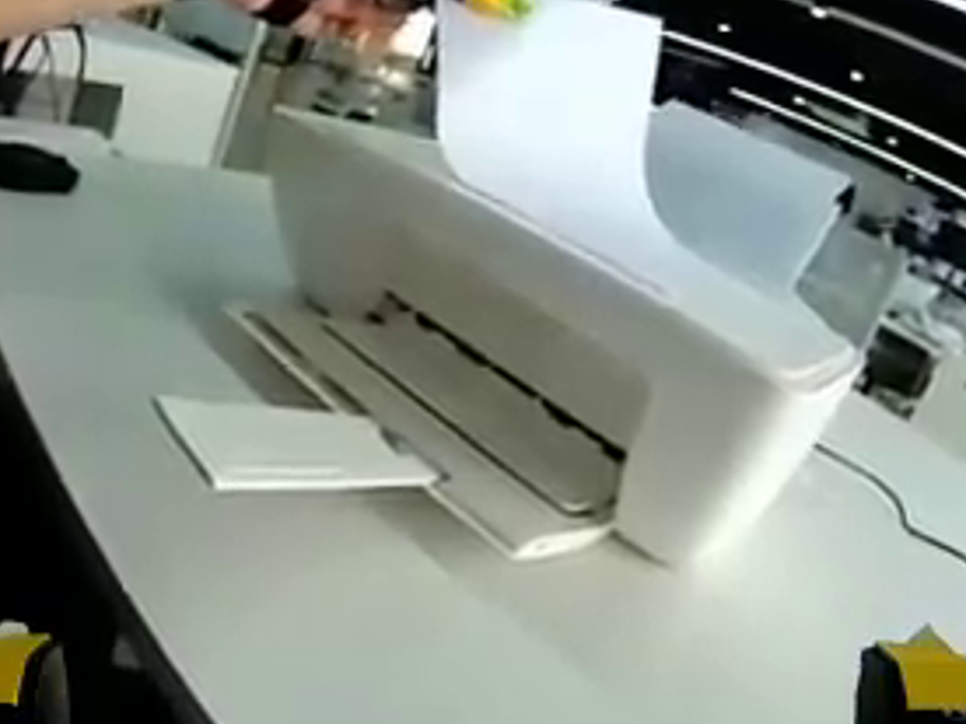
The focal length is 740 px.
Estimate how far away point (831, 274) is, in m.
2.062
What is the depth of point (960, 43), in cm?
393.4
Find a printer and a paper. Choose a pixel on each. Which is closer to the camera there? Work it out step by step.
Printer: pixel (586, 400), depth ≈ 48.1 cm
Paper: pixel (253, 449), depth ≈ 28.7 cm
Compare the depths: 28.7 < 48.1
Answer: paper
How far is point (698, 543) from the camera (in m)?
0.399
